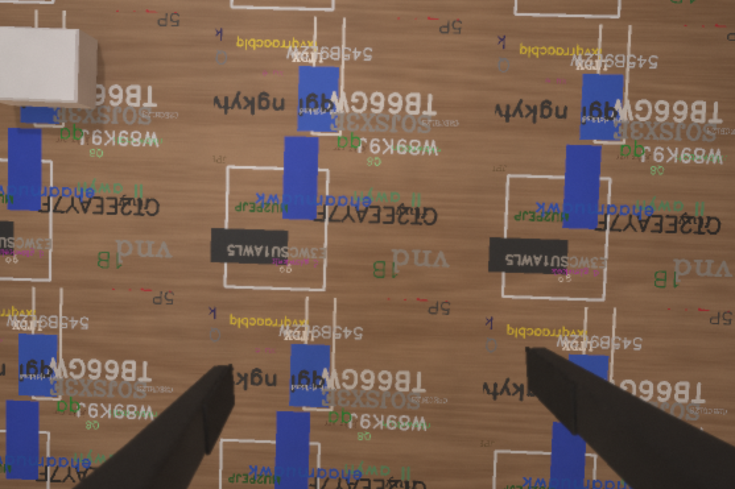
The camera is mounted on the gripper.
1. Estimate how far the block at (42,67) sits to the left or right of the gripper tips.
17 cm to the left.
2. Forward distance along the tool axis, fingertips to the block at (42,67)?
About 9 cm, forward only.
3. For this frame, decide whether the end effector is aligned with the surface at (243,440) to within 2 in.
No.
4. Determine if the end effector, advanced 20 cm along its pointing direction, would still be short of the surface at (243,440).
No.
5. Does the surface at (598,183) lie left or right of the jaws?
Hmm, right.
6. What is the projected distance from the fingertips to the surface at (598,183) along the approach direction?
11 cm ahead.
